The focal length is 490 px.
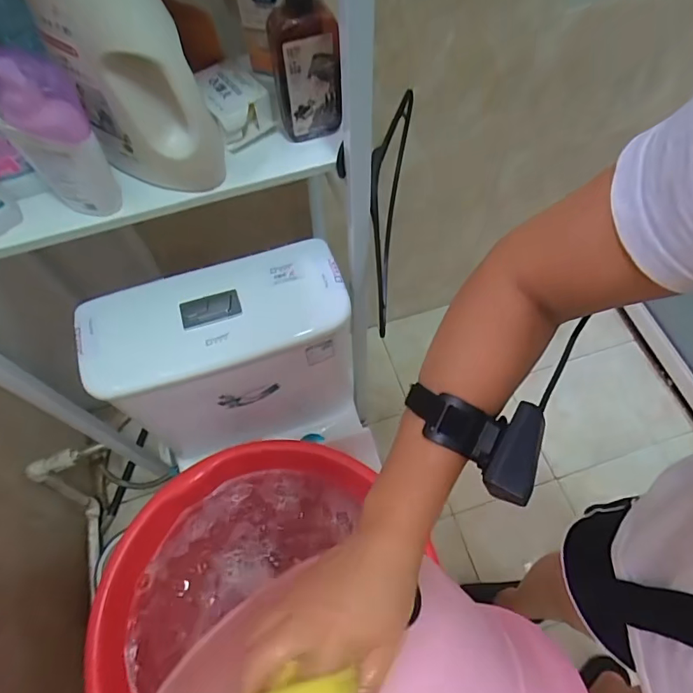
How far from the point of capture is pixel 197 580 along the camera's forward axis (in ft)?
2.507

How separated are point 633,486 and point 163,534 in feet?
3.935

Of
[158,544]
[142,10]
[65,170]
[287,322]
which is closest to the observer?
[142,10]

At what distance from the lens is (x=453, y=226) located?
140.1cm

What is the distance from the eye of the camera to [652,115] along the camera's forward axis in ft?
4.043

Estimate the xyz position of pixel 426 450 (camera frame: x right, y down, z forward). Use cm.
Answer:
(5.8, 7.5, 35.3)

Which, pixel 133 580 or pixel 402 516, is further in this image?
pixel 133 580

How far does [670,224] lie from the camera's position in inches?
9.40

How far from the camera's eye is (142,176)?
0.543 metres

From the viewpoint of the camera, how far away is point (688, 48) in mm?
1082

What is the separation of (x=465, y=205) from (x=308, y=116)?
86.2 centimetres

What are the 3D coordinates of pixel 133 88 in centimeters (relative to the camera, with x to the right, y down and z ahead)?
(-19.7, -23.9, 44.5)

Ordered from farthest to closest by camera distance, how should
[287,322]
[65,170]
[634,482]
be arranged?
[634,482], [287,322], [65,170]

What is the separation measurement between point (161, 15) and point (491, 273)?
35.0cm

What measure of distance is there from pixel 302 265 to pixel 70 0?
1.364 feet

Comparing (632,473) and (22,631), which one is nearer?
(22,631)

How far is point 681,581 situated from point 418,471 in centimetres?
19.8

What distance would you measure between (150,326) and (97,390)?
0.110m

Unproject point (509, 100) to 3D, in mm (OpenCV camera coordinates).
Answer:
(347, -524, 1026)

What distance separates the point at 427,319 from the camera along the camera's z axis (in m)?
1.565

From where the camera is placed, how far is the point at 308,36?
0.473 metres

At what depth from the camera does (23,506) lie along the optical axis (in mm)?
1041

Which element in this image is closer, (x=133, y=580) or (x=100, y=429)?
(x=133, y=580)
